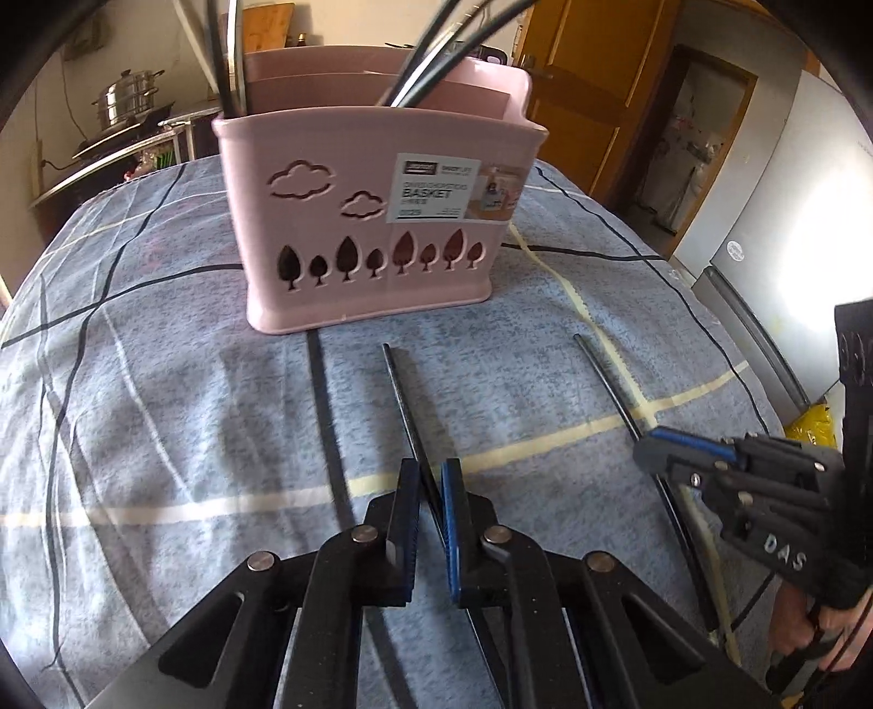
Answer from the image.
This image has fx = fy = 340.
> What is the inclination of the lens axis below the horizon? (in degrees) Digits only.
49
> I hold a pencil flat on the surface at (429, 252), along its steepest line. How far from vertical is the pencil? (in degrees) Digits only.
2
